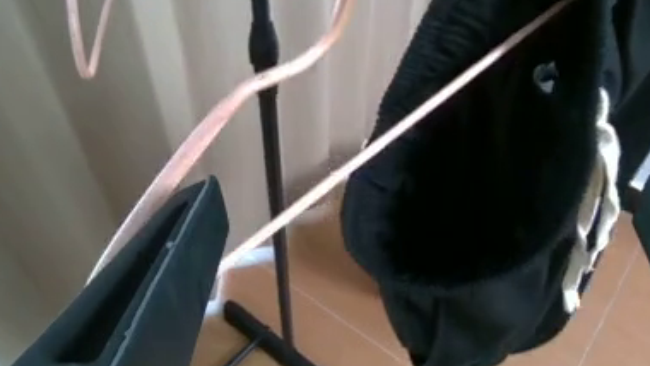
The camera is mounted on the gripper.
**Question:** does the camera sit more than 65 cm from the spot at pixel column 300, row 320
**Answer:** yes

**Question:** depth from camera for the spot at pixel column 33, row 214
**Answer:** 84.7 cm

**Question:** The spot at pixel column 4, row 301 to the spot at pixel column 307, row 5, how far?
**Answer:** 69.4 cm

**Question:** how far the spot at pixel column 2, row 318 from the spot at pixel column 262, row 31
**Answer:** 59.9 cm

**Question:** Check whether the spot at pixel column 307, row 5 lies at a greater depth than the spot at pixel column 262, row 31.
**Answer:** yes

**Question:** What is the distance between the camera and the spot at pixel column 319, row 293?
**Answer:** 133.3 cm

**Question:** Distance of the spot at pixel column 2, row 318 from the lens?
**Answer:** 87.2 cm

